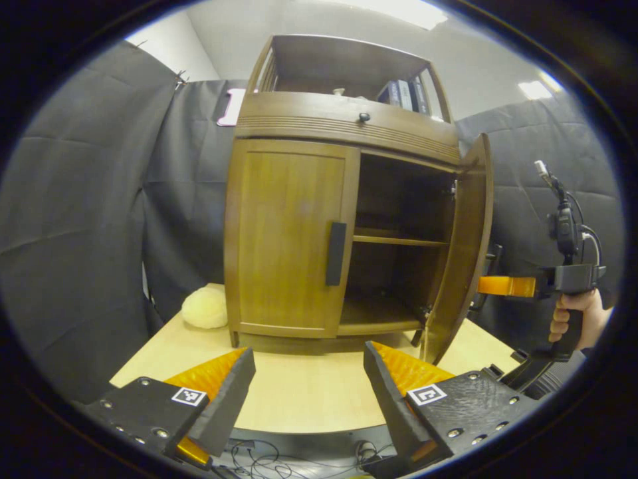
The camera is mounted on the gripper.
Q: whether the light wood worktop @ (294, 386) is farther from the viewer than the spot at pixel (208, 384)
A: Yes.
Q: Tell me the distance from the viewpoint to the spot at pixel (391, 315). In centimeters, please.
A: 64.1 cm.
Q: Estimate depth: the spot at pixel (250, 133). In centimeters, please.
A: 41.7 cm.
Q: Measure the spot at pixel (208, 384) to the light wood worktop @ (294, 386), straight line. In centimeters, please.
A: 47.0 cm.
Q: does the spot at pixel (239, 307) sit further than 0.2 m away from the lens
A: Yes.
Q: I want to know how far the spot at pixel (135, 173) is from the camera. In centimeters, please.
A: 66.0 cm.
